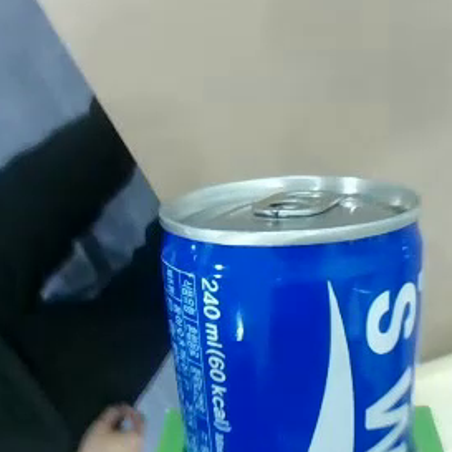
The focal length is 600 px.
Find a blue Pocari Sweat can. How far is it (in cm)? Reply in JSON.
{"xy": [292, 270], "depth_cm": 9.3}
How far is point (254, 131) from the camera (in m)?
0.461
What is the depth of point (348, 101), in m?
0.430
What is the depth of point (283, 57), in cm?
43.1
